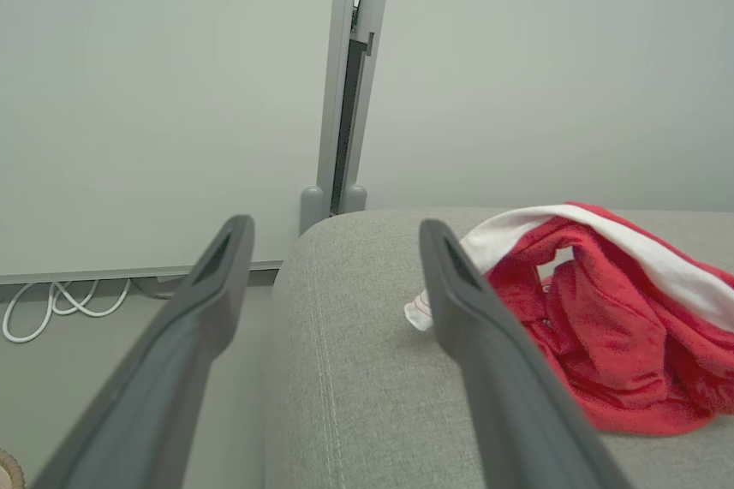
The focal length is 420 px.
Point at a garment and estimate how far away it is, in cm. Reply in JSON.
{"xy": [653, 334], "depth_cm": 22.1}
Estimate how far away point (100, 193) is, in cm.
64.9
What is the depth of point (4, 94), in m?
0.546
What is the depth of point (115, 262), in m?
0.721
